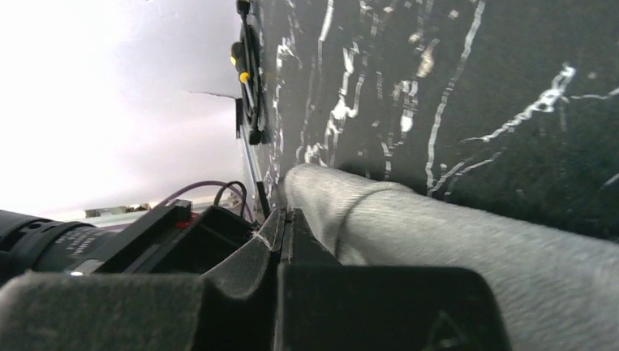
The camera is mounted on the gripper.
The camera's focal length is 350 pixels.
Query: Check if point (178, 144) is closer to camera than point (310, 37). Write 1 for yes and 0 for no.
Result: 0
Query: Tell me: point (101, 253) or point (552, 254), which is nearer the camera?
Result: point (552, 254)
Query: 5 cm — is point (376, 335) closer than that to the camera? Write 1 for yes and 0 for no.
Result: 1
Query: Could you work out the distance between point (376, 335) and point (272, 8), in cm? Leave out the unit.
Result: 33.0
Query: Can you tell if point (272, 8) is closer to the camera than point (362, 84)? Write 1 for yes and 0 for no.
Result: 0
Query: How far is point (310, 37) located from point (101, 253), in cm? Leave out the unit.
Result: 16.6
